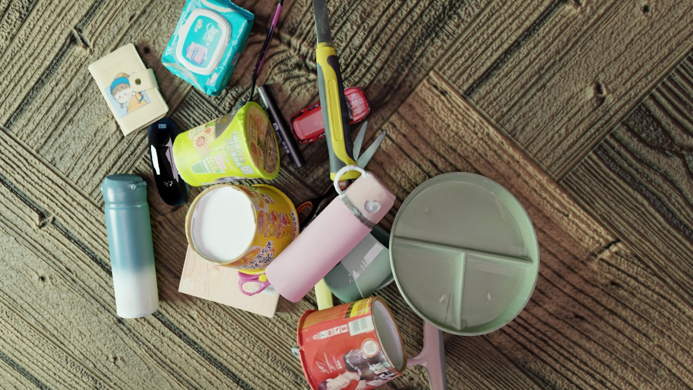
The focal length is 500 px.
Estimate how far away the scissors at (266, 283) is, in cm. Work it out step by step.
Opposite edges: (238, 283), (329, 291)
Real span across the view ≈ 14.1 cm
Span in pixels = √((329 - 238)² + (291 - 283)²) = 91 px
Depth = focal length · real span / span in pixels = 500 · 14.1 / 91 = 77.5 cm
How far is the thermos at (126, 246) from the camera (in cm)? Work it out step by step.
Opposite edges: (122, 174), (138, 317)
Real span across the view ≈ 22.4 cm
Span in pixels = √((138 - 122)² + (317 - 174)²) = 144 px
Depth = focal length · real span / span in pixels = 500 · 22.4 / 144 = 77.8 cm
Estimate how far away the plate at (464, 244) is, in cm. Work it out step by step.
Opposite edges: (464, 172), (464, 336)
Real span across the view ≈ 23.2 cm
Span in pixels = 336 - 172 = 164 px
Depth = focal length · real span / span in pixels = 500 · 23.2 / 164 = 70.7 cm
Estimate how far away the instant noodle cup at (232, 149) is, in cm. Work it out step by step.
Opposite edges: (172, 147), (278, 147)
Real span across the view ≈ 15.1 cm
Span in pixels = 278 - 172 = 106 px
Depth = focal length · real span / span in pixels = 500 · 15.1 / 106 = 71.2 cm
